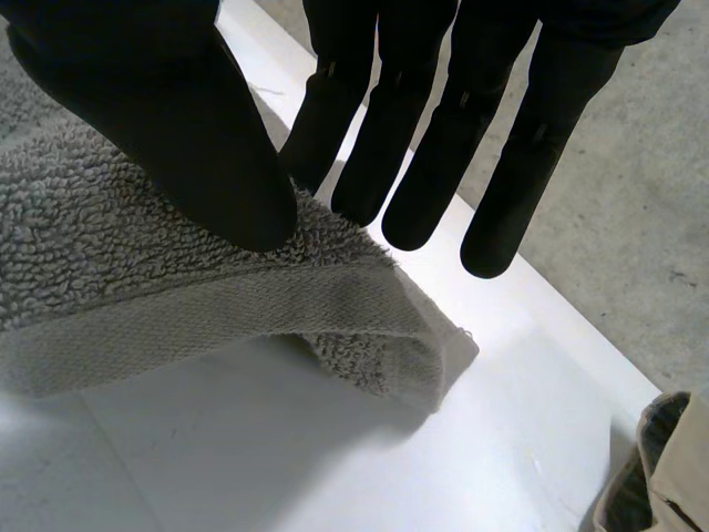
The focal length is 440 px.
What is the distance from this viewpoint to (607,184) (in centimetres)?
51.0

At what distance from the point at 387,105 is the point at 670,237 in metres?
0.497

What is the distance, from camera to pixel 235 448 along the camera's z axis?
14.1 centimetres

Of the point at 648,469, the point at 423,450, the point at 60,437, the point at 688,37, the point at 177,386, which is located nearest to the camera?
the point at 60,437

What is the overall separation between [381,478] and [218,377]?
0.073m

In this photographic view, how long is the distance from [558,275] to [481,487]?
424 mm

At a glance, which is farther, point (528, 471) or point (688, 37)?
point (688, 37)

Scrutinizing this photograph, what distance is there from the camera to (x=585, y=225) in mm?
530

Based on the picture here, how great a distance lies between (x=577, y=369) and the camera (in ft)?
1.239

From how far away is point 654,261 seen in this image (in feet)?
1.632

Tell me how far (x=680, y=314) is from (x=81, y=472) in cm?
58.6

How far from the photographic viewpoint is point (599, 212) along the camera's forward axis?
51.8 centimetres

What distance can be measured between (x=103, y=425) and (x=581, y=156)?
0.555 m

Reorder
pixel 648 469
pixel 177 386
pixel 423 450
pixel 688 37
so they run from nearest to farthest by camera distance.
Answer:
pixel 177 386 → pixel 423 450 → pixel 648 469 → pixel 688 37

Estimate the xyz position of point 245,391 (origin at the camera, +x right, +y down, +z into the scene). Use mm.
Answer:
(-38, 47, 158)

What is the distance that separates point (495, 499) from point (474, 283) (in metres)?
0.206

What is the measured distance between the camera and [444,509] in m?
0.174

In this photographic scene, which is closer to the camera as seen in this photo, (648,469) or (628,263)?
(648,469)

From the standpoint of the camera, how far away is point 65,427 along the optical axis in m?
0.117

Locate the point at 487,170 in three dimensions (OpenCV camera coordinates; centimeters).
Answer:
(18.3, -12.3, 58.1)

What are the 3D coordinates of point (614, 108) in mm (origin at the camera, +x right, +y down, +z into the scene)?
(302, -177, 495)

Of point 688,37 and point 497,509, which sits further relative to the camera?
point 688,37

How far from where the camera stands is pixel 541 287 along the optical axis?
51.3 centimetres
